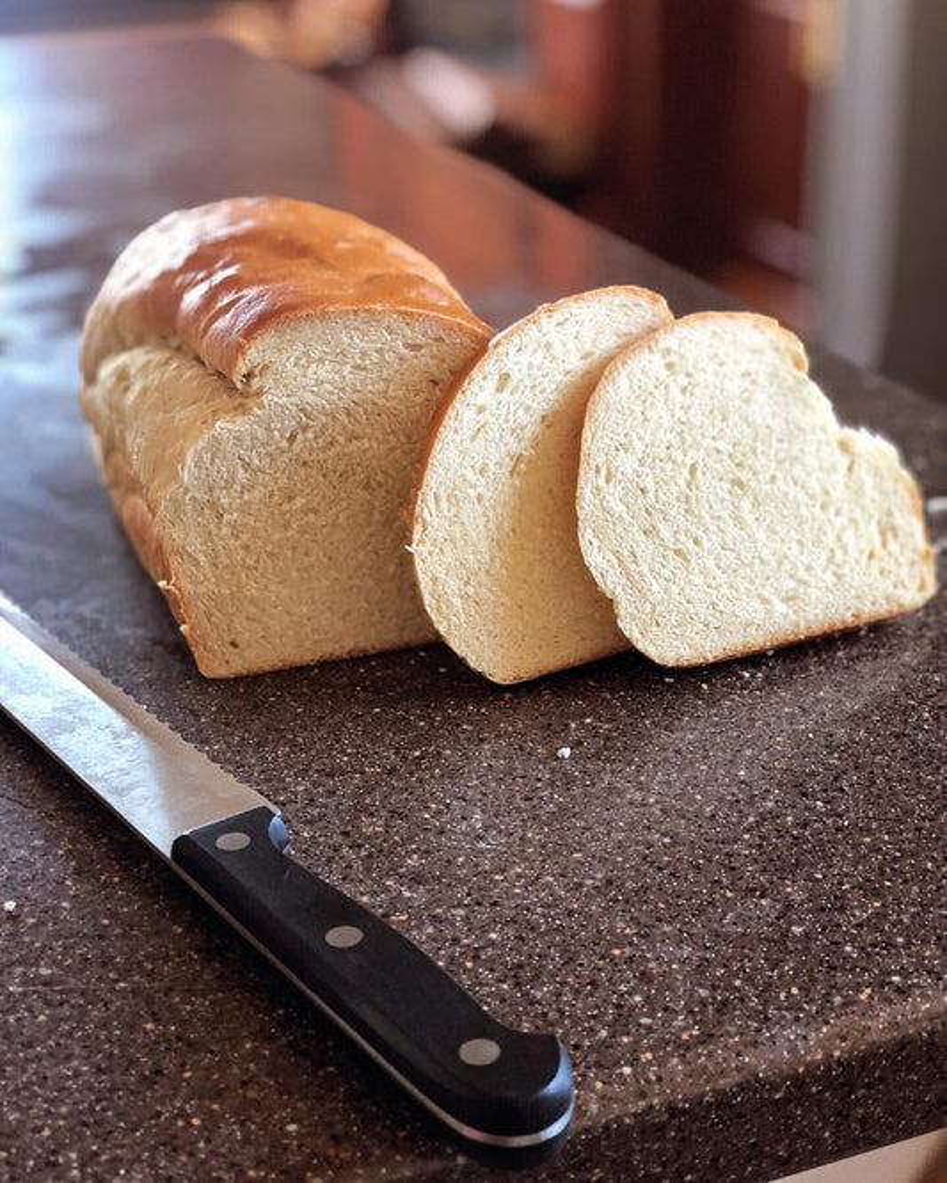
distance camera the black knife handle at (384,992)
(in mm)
568 mm
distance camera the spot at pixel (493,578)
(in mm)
705 mm
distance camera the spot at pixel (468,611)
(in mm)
704 mm
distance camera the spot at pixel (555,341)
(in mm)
695 mm
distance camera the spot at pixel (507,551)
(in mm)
705 mm
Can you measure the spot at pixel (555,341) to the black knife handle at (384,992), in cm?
21 cm
